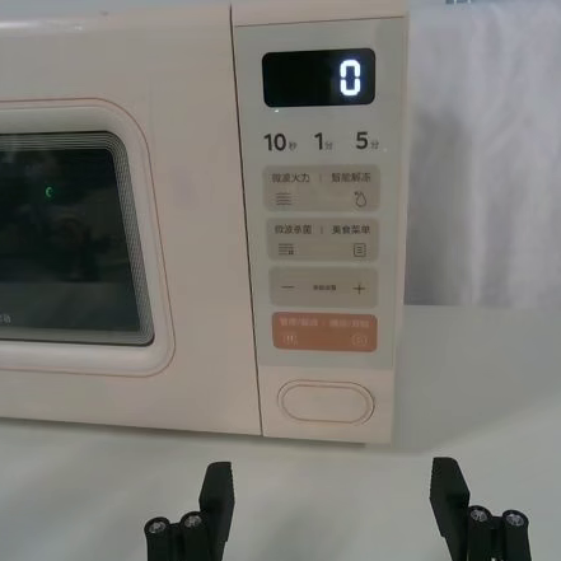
Tell me how long the dark display @ (336, 76) is, end to end.
Options: 5.2 cm | 7.9 cm
Answer:
5.2 cm
